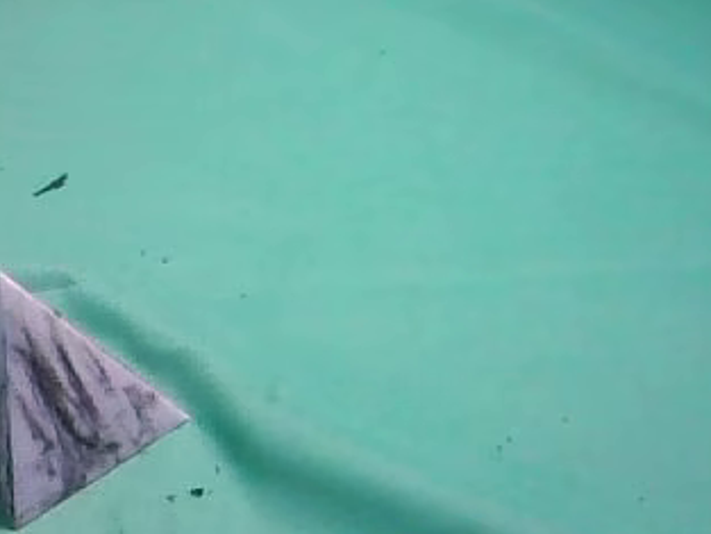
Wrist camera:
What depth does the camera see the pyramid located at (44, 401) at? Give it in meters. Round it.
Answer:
Approximately 0.32 m.
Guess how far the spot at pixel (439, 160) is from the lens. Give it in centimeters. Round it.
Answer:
Depth: 46 cm.
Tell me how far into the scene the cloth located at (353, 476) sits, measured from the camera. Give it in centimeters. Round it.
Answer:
32 cm.
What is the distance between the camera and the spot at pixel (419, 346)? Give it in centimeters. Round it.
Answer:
Roughly 36 cm.
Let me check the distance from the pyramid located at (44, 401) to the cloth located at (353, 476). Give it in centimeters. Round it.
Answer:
9 cm
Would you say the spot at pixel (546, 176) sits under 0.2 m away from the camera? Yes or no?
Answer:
No
